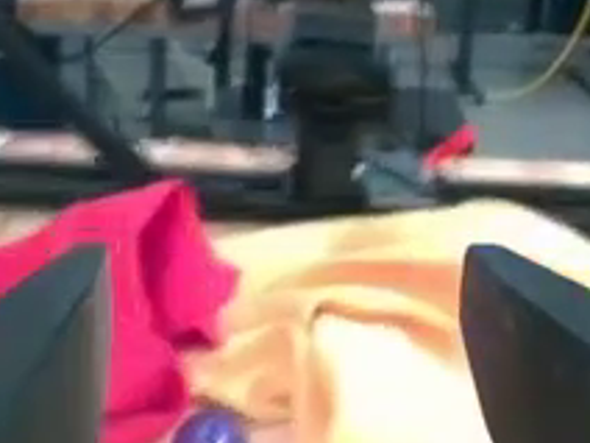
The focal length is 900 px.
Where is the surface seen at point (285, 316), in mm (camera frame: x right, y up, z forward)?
(-7, -51, 512)

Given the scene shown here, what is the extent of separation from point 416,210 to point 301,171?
9.0 cm

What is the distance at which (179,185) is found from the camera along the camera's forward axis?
51.2 centimetres

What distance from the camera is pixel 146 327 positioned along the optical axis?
46.2 centimetres

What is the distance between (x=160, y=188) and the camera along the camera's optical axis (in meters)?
0.508

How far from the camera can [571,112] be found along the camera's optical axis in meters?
3.811

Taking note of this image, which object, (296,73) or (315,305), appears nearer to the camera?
(315,305)

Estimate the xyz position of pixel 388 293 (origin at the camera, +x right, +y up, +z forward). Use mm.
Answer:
(52, -40, 532)

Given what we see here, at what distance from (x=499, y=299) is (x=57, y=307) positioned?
4.6 cm

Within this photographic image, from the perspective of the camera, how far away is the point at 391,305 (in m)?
0.522

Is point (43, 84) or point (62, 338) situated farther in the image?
point (43, 84)

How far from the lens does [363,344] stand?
479 mm

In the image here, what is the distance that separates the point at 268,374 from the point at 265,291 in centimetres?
7.2

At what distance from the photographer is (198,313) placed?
0.506 meters

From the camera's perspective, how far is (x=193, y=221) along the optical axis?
52.5cm

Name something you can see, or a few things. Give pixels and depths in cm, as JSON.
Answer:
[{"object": "table", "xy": [68, 4], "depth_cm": 168.3}]

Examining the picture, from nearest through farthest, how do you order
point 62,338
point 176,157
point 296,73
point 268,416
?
point 62,338, point 268,416, point 296,73, point 176,157

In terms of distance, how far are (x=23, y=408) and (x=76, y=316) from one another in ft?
0.051
